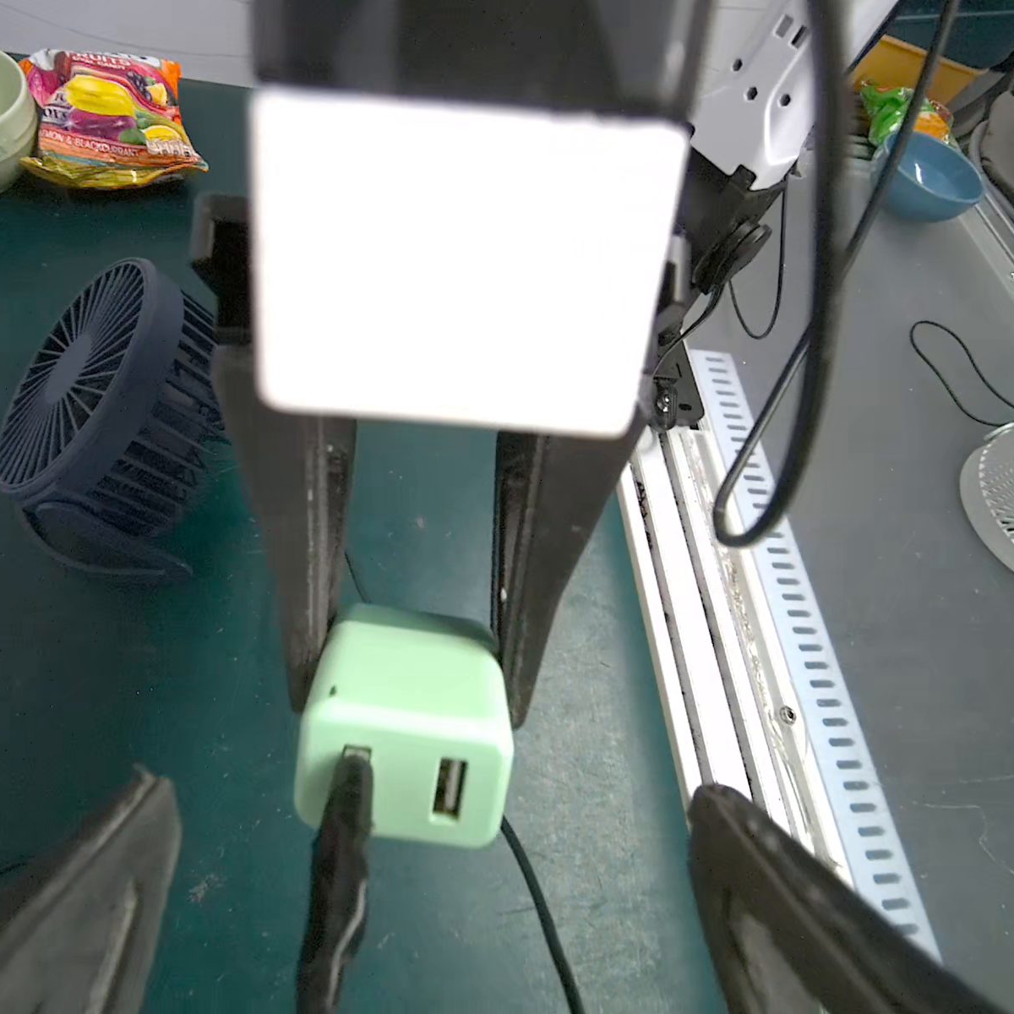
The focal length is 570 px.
Estimate depth: the plug.

Roughly 4.1 inches.

In the real world, how long is the dark blue fan?

Roughly 6.5 inches.

What's the depth of the dark blue fan in this frame?

Roughly 9.9 inches.

